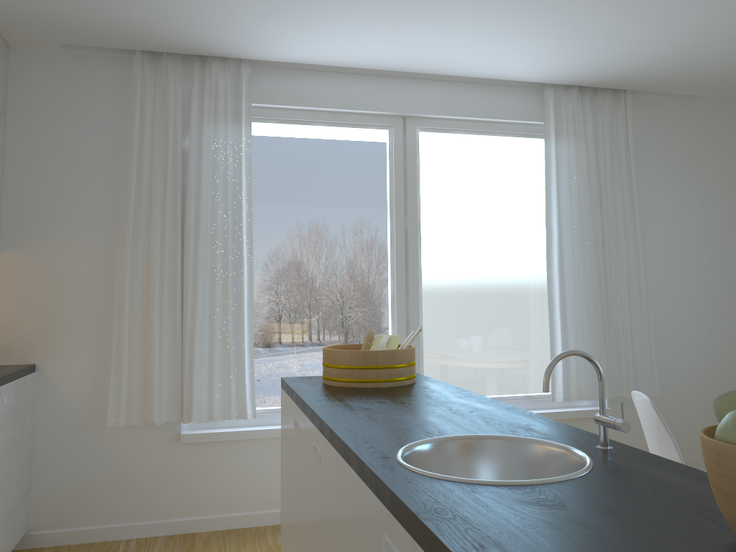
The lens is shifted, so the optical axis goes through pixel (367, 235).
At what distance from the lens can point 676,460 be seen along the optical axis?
2333 millimetres

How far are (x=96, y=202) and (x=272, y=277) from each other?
1084 millimetres

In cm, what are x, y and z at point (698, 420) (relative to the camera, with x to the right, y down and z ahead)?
(229, 127, 440)

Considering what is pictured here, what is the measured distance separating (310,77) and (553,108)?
1.65 meters

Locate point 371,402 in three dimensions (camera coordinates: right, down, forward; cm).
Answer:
(1, 54, 205)

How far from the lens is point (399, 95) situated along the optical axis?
409 cm

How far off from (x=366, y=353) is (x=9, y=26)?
2565 mm

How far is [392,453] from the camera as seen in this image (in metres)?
1.37

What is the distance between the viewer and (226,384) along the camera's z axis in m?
3.54

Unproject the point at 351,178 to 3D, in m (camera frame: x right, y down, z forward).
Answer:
(-0.10, -0.37, 4.06)

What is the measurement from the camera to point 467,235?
4.21 m

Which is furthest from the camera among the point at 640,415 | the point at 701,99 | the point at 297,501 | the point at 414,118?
the point at 701,99

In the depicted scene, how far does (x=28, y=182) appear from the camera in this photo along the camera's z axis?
3.50 m

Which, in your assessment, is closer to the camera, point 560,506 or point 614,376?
point 560,506

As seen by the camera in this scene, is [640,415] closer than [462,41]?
Yes

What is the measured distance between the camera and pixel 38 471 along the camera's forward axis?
337 cm

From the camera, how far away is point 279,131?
397 cm

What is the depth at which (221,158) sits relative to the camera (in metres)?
3.70

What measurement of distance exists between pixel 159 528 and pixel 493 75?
10.9ft

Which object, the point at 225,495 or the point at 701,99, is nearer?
the point at 225,495

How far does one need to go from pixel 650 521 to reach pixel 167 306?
119 inches

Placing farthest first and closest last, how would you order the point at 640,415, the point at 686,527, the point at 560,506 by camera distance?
the point at 640,415
the point at 560,506
the point at 686,527

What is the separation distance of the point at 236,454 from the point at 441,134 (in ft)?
7.78
